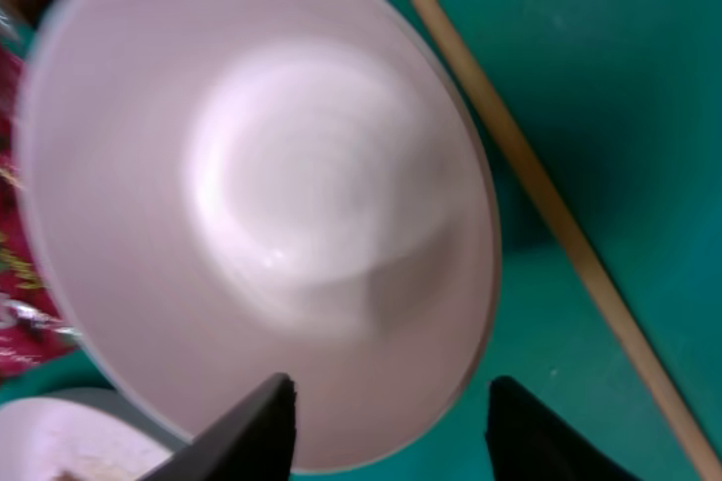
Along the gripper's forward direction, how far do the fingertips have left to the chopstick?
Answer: The approach-axis offset between the TCP and the chopstick is 4.7 centimetres.
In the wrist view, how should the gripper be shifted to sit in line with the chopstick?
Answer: The horizontal and vertical correction to target the chopstick is 2.9 centimetres to the right and 5.1 centimetres up.
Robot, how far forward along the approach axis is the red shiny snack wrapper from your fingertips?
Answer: The approach depth from the fingertips to the red shiny snack wrapper is about 5.2 centimetres.
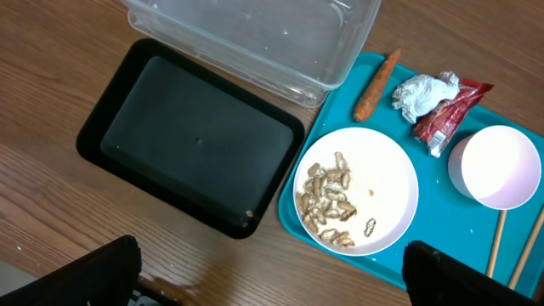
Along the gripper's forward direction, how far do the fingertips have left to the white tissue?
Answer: The approach-axis offset between the TCP and the white tissue is 32.6 centimetres.
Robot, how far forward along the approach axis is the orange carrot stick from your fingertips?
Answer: The approach depth from the fingertips to the orange carrot stick is about 32.3 centimetres.
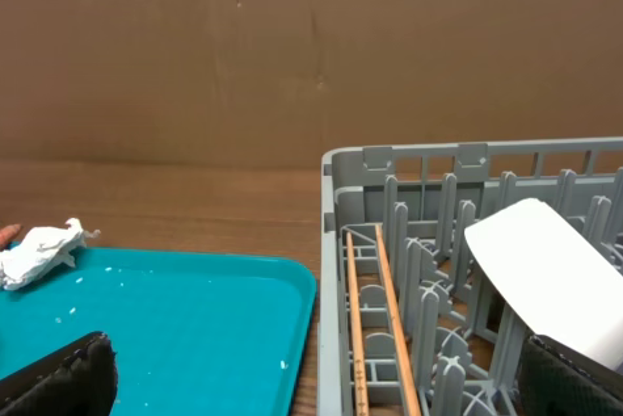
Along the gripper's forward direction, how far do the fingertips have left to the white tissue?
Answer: The approach-axis offset between the TCP and the white tissue is 25.6 centimetres.
